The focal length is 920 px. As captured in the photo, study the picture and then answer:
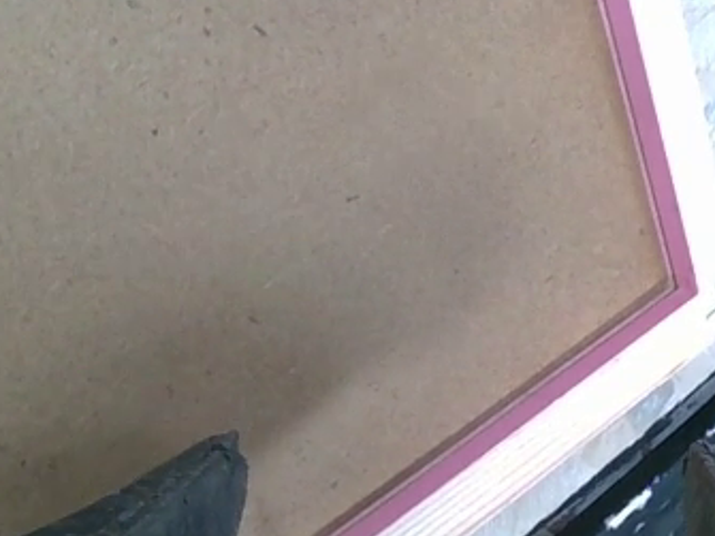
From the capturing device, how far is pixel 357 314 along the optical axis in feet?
0.603

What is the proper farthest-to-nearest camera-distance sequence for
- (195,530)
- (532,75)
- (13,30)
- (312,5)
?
1. (532,75)
2. (312,5)
3. (13,30)
4. (195,530)

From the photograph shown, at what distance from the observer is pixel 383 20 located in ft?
0.584

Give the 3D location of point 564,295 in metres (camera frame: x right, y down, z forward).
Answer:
(0.049, 0.006, 0.210)

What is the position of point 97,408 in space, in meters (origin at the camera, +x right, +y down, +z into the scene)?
(-0.043, 0.024, 0.163)

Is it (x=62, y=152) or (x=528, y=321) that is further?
(x=528, y=321)

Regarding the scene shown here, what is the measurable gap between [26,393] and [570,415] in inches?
4.44

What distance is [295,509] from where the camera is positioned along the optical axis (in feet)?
0.603

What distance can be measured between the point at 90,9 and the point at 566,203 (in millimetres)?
106

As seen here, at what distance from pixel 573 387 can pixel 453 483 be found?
0.120 feet

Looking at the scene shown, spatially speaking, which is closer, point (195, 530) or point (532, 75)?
point (195, 530)

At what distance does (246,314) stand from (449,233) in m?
0.046

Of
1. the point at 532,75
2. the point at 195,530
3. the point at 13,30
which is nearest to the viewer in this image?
the point at 195,530

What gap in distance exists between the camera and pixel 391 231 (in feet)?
0.608

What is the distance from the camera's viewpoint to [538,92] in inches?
7.80

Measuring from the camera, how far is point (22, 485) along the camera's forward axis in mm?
159

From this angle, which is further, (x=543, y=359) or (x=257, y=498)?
(x=543, y=359)

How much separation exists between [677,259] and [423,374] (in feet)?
0.247

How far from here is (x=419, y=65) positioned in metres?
0.183

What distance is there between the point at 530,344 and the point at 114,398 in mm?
91

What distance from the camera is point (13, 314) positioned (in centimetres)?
15.5

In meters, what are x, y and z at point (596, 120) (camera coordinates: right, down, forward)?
(0.055, -0.034, 0.207)

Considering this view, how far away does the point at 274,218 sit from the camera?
17.3 cm
